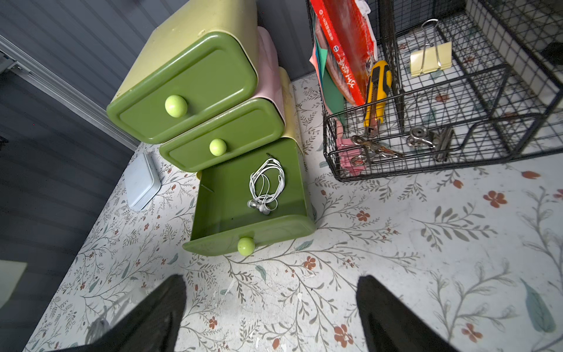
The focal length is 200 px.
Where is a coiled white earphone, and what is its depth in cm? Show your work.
Location: (261, 199)
Edges: (257, 208), (275, 158)
Apparent span = √((275 - 257)² + (208 - 158)²) = 53 px
True span ≈ 9.5 cm
Distance = focal length · true span / apparent span = 200 · 9.5 / 53 = 35.8 cm
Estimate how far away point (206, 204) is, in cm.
36.5
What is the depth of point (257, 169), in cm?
38.0
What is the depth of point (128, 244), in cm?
47.9
